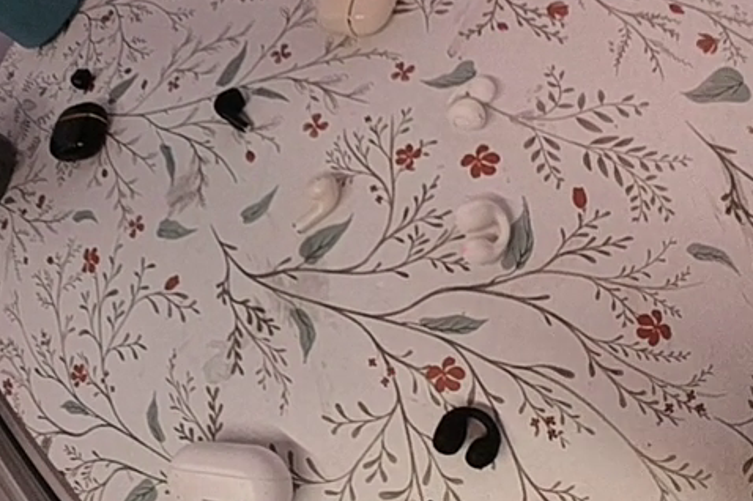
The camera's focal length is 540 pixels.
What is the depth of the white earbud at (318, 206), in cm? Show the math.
True span ≈ 2.8 cm
Endpoints: (310, 228), (331, 173)
Span in pixels = √((331 - 310)² + (228 - 173)²) = 59 px
Distance from the camera = focal length × true span / span in pixels = 540 × 2.8 / 59 = 25.6 cm
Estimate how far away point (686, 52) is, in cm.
19.1
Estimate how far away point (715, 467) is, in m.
0.152
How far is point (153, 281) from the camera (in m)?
0.309
